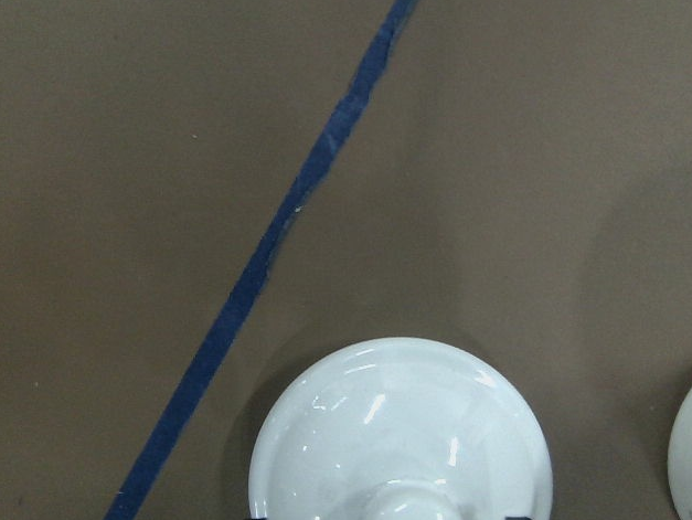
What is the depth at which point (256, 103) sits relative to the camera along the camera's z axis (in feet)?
0.62

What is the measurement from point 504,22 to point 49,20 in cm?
16.9

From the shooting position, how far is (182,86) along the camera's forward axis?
19.0 centimetres

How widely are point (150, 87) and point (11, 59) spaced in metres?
0.05

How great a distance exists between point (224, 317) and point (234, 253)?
24mm

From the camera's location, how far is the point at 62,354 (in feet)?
0.64

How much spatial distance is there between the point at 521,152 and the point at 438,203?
36 millimetres

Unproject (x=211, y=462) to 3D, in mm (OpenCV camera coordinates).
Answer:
(-51, 77, 195)

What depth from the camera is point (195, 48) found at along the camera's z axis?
0.19 meters

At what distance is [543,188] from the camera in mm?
191

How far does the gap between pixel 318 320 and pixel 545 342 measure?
8.6cm

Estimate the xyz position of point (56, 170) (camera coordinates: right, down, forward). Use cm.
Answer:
(-10.8, -3.3, 19.2)

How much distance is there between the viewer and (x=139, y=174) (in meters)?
0.19

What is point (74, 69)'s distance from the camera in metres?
0.19

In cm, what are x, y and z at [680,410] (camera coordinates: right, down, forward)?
(12.6, 5.6, 19.1)

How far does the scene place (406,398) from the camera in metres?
0.18

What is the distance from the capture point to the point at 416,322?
19.3 cm

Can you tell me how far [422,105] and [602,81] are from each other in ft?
0.22
